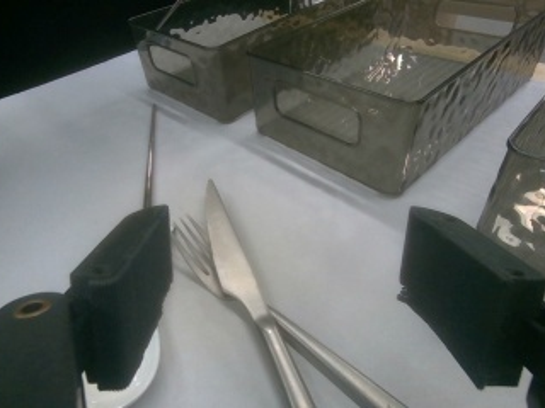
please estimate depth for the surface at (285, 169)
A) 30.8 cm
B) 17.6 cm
A
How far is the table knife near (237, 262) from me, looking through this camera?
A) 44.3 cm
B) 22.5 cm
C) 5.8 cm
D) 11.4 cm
B
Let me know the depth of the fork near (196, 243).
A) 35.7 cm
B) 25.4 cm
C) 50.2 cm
B
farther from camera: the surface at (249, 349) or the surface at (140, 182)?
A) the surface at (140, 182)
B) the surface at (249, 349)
A
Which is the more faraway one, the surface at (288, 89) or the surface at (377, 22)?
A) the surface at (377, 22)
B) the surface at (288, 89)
A
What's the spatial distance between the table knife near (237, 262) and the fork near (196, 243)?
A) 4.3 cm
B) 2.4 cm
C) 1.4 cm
A
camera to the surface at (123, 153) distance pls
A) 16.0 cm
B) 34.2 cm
B
